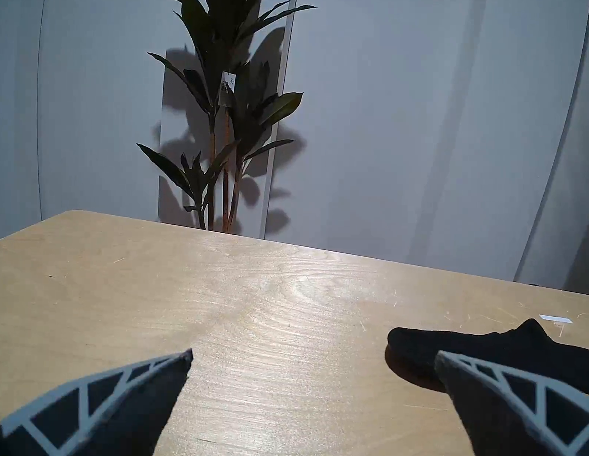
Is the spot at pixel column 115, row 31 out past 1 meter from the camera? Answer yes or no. Yes
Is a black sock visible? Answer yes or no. Yes
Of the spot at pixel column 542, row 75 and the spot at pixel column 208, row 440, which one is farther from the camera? The spot at pixel column 542, row 75
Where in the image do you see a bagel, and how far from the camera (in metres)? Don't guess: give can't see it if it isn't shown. can't see it
